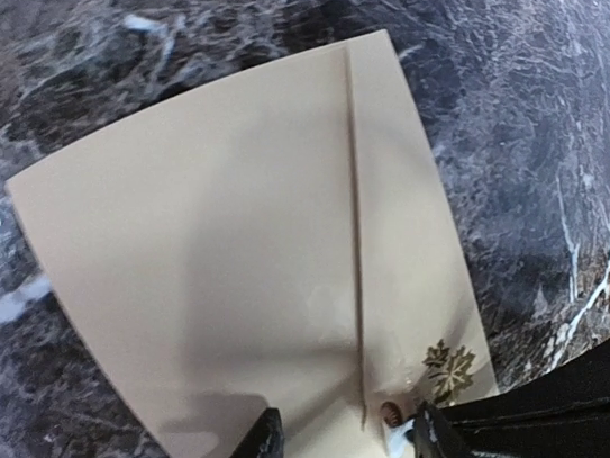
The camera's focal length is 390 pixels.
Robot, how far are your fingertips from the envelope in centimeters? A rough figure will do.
Approx. 5 cm.
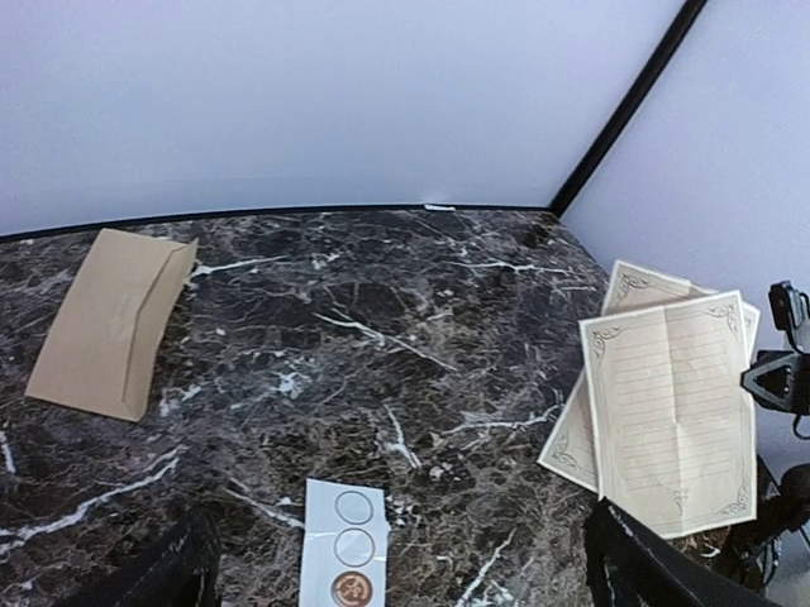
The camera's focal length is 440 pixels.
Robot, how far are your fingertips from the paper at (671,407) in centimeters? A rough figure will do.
Approx. 41 cm.
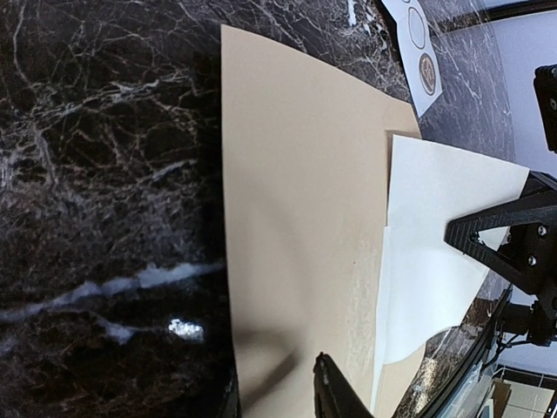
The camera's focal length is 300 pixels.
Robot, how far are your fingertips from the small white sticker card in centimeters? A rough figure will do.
Approx. 21 cm.
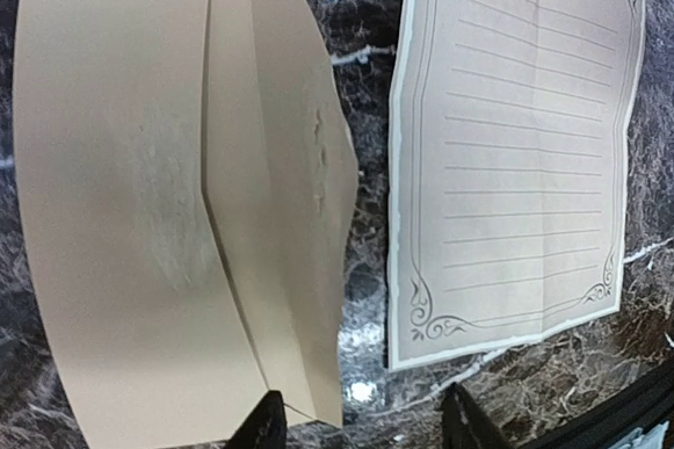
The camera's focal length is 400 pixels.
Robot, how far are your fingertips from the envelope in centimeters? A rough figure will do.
Approx. 11 cm.
